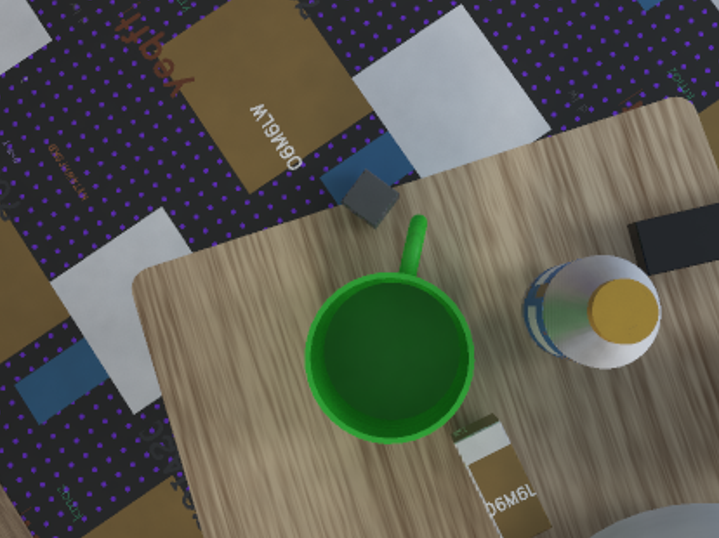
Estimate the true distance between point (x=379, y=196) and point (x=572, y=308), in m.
0.162 meters.

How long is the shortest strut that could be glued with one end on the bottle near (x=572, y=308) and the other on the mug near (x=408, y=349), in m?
0.038 meters.

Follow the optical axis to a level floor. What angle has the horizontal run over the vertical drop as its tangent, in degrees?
4 deg.

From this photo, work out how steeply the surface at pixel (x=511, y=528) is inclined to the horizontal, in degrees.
0 deg.

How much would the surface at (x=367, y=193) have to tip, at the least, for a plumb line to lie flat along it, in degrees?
90 deg.

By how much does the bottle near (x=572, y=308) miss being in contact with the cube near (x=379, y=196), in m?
0.097 meters.

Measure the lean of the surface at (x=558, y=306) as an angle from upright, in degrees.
25 deg.

